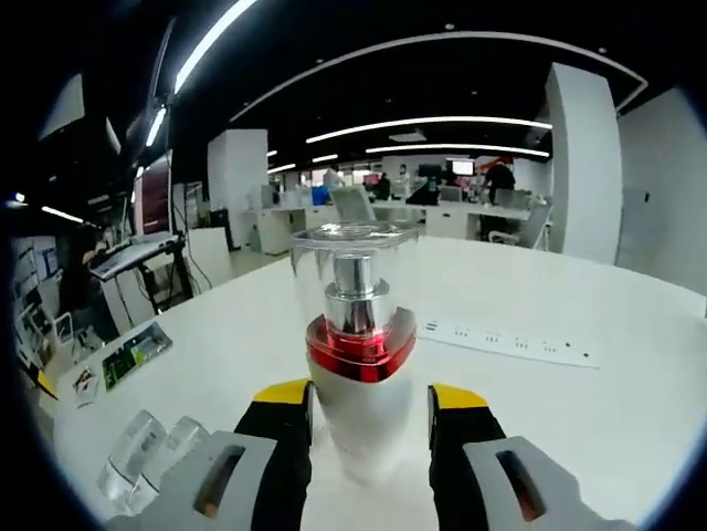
Input: depth of the point at 411,145
(in feet) A rough figure will do.
Output: Roughly 16 ft.
Input: depth of the point at 271,197
(in feet) A rough figure will do.
Output: Roughly 12 ft.
Input: depth of the point at 242,197
(in feet) A rough figure will do.
Output: Roughly 13 ft.
Input: depth of the point at 402,135
(in feet) A rough figure will do.
Output: Roughly 15 ft.
Input: depth of the point at 492,126
(in feet) A rough figure will do.
Output: Roughly 13 ft.
Input: depth of the point at 540,233
(in feet) A rough figure will do.
Output: Roughly 4 ft.
